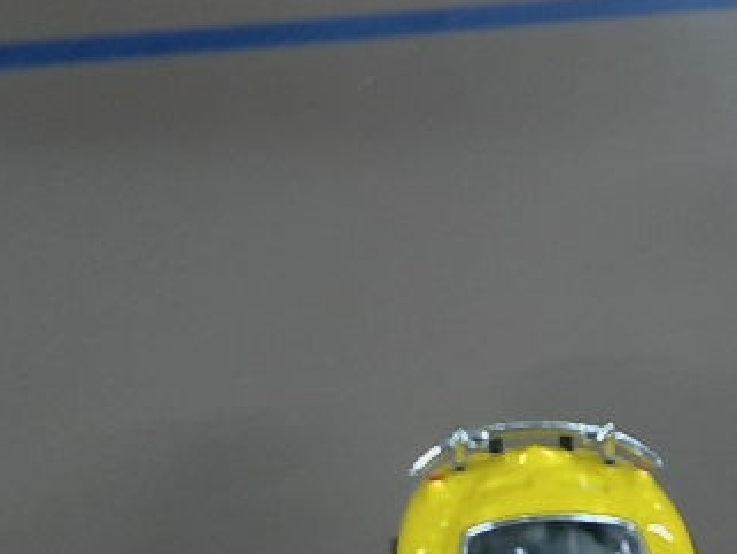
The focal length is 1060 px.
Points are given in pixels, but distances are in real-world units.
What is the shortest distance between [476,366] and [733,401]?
0.067m

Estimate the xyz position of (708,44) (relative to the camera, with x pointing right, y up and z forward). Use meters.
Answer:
(0.111, 0.075, 0.333)

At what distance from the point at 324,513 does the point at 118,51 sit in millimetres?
159

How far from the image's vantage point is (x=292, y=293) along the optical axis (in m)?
0.290

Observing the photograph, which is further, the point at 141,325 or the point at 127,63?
the point at 127,63

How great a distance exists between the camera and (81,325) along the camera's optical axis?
286 millimetres

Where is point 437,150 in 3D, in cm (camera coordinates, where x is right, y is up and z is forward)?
(2.0, 3.8, 31.3)

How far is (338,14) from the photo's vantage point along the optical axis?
33.9cm

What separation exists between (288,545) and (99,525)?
44 mm

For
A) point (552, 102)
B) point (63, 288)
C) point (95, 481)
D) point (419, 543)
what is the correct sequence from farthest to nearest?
point (552, 102) > point (63, 288) > point (95, 481) > point (419, 543)

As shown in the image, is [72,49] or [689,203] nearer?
[689,203]

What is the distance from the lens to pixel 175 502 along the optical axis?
0.263 meters

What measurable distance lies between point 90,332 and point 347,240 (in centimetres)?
7.1

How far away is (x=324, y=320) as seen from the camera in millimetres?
286

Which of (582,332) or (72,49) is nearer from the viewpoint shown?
(582,332)

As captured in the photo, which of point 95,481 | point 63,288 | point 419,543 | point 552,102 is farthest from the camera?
point 552,102

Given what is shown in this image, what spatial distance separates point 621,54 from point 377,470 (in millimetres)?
156

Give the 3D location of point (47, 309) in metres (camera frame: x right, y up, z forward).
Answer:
(-0.083, -0.008, 0.289)

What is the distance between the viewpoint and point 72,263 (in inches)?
11.64

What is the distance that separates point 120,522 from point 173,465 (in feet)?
0.056

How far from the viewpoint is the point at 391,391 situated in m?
0.276

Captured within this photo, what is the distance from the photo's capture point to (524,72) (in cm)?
32.7

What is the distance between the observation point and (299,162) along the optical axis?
0.311 meters
